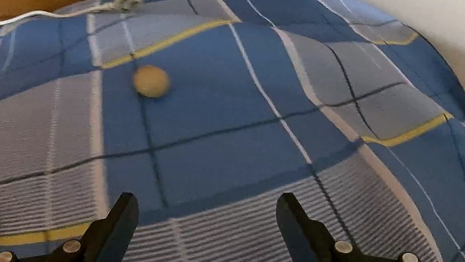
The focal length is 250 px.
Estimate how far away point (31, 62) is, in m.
0.233
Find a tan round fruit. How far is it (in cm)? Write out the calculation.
Pixel: (150, 81)
Edges: (151, 65), (151, 98)
Size in pixels = 98 - 65 = 33 px
Actual size ≈ 2.6 cm
Depth = focal length × actual size / size in pixels = 250 × 2.6 / 33 = 19.7 cm
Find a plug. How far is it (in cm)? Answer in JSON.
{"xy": [127, 1], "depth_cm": 28.0}
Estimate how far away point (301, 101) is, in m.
0.194
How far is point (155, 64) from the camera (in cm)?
21.9
